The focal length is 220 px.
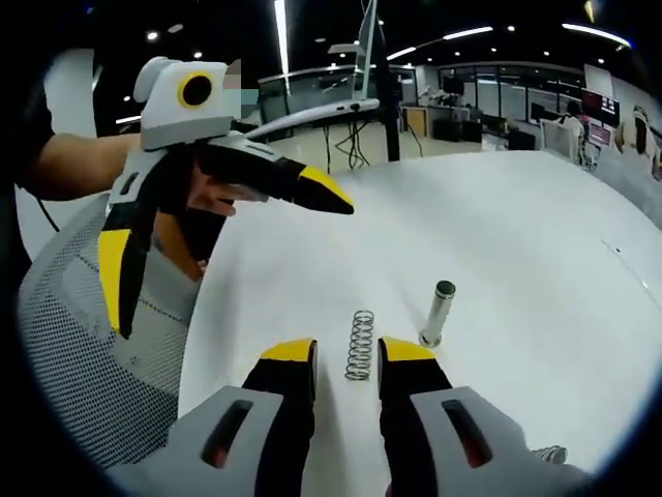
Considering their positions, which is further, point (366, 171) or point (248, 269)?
point (366, 171)

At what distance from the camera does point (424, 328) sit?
0.137 m

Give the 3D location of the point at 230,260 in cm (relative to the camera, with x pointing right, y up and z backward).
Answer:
(-14.2, -2.0, -26.1)

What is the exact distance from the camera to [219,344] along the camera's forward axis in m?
0.157

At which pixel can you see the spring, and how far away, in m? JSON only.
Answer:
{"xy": [359, 344], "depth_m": 0.146}

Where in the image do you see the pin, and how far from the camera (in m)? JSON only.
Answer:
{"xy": [438, 310], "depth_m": 0.112}

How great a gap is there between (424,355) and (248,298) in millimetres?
175

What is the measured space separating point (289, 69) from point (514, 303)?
597.0cm

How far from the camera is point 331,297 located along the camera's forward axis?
0.190 m

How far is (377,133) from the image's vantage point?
16.244 ft

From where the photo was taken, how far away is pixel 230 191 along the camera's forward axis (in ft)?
0.595

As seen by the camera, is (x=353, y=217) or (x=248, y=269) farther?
(x=353, y=217)

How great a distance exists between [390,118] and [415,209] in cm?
36.1

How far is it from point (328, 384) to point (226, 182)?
0.599 feet

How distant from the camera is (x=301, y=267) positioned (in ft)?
0.754

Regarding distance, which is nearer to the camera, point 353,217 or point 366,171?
point 353,217

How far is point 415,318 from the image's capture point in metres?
0.157

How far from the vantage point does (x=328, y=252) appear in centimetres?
24.5

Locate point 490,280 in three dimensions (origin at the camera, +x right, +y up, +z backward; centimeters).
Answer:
(14.3, -3.3, -17.0)
